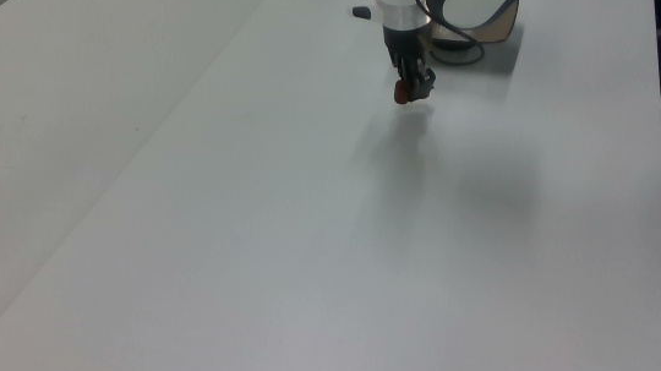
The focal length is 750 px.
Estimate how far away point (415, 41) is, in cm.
113.5
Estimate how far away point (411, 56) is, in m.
1.16
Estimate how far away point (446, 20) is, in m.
0.99
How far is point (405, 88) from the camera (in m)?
1.28
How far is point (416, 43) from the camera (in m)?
1.14
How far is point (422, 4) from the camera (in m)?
1.08
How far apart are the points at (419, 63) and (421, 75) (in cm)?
2.0
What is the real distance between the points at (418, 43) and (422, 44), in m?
0.01
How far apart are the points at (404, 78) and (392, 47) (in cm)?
11.5
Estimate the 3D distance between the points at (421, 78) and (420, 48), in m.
0.05
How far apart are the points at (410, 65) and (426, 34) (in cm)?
6.3
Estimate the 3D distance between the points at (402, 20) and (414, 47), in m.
0.06
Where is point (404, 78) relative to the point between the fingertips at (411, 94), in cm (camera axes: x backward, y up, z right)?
1.3, 2.6, -1.5
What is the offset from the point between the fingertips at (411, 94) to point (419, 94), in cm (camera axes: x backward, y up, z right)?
3.2, -0.2, 0.6
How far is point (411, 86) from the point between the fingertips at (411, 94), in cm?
5.5
